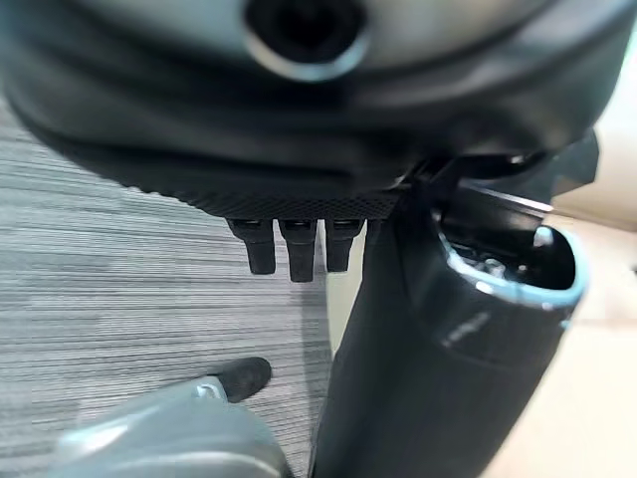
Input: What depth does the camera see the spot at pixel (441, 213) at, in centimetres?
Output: 6.4 centimetres
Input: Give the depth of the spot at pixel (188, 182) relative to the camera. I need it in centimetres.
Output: 6.2 centimetres
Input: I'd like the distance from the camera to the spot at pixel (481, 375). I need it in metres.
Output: 0.064 metres
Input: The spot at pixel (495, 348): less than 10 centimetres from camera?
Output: Yes
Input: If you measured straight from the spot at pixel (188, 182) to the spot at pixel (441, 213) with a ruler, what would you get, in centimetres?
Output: 5.3 centimetres
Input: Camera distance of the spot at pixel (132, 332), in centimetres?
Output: 53.1 centimetres
